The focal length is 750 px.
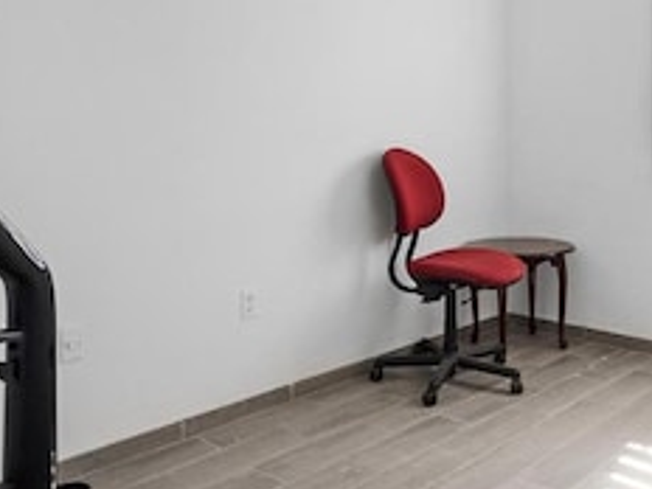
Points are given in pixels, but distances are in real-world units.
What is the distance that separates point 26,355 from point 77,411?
4.90ft

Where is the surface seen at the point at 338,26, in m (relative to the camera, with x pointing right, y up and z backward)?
(0.07, 1.04, -3.47)

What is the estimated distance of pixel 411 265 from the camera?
11.6 ft

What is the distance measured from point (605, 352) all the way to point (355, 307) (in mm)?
1388

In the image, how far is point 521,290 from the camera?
4.52m

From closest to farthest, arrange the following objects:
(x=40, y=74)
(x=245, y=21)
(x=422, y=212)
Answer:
(x=40, y=74) → (x=245, y=21) → (x=422, y=212)

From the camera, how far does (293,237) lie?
345 centimetres

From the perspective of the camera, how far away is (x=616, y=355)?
155 inches

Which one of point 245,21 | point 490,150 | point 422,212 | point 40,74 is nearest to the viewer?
point 40,74

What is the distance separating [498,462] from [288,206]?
1374 mm

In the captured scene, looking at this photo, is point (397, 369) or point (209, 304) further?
point (397, 369)

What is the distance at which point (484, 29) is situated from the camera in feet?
13.8

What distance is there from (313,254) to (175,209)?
2.47ft

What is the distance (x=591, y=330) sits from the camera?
4.19m

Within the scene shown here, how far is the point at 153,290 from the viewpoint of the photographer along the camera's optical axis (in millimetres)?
2991

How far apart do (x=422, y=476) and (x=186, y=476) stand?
81cm

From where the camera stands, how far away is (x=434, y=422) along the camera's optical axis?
3.19 metres

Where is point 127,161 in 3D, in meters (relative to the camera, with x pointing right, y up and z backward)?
(-0.70, 0.32, -2.87)

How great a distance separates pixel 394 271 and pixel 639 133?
1502mm

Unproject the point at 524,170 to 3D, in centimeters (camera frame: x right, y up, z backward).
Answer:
(121, 46, -441)

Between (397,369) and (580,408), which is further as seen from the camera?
(397,369)

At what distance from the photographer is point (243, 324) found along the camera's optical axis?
3.31 metres

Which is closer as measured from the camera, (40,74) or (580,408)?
(40,74)
